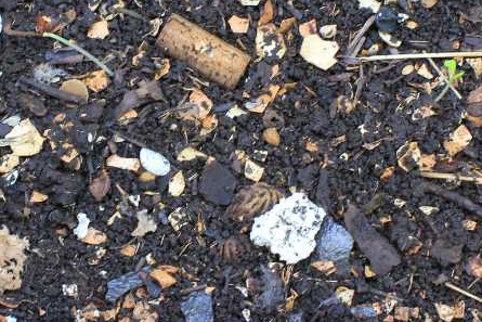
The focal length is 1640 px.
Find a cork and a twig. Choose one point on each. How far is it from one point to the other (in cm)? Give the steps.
Cork: pixel (203, 51), depth: about 76.9 cm
Twig: pixel (439, 55), depth: about 77.6 cm
Difference in the image plane: about 11.1 cm
Depth difference = 77.6 - 76.9 = 0.7 cm
Total distance = sqrt(difference in the image plane^2 + depth difference^2) = sqrt(11.1^2 + 0.7^2) = 11.1 cm
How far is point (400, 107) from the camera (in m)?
0.768
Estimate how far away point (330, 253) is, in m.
0.744
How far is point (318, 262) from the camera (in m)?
0.744
